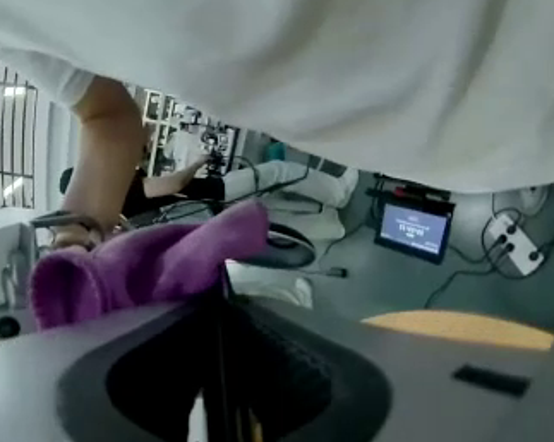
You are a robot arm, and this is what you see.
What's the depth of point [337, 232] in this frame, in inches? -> About 66.3in
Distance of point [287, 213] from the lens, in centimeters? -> About 161.6cm
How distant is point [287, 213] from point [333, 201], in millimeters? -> About 302mm
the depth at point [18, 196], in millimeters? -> About 2869mm
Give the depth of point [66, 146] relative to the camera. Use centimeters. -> About 273.7cm
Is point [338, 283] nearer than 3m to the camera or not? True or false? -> True
